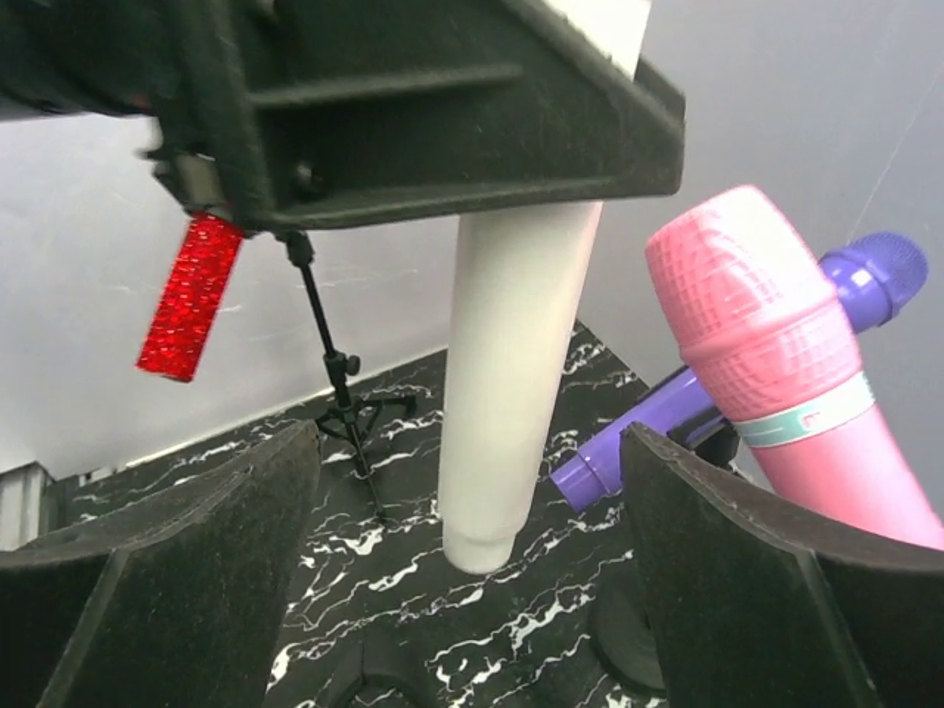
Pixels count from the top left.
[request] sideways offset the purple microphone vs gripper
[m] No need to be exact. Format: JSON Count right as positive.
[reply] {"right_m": 0.21}
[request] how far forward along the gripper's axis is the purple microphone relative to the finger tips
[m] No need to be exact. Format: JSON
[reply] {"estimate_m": 0.15}
